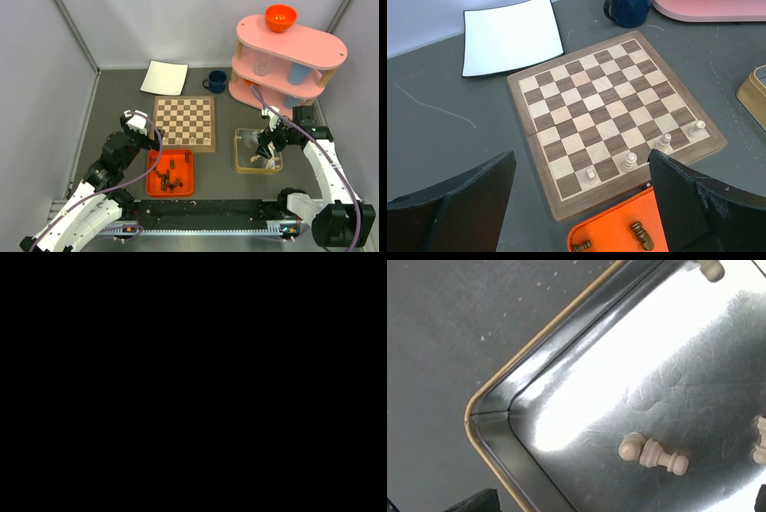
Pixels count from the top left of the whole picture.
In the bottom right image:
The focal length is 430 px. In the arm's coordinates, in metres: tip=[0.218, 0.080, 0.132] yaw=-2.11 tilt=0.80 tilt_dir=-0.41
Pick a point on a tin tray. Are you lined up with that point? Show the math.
Tin tray: pixel (597, 372)
Where the gripper would land if lowered vertically: (655, 459)
Gap right in the image ≈ -0.039 m
Gap up in the image ≈ 0.053 m
Image right, in the arm's axes = (cos(yaw), sin(yaw)) = (cos(-2.11), sin(-2.11)) = (-0.513, -0.858)
Image up, in the arm's axes = (-sin(yaw), cos(yaw)) = (0.858, -0.513)
Move = gap right × image right + gap up × image up = -0.039 × (-0.513, -0.858) + 0.053 × (0.858, -0.513) = (0.065, 0.006) m
Goal = tip + move = (0.218, 0.080) + (0.065, 0.006) = (0.283, 0.086) m
Length of the move = √(0.065² + 0.006²) = 0.065 m
Lined up (within 0.02 m)? 0.065 ≥ 0.02, so no
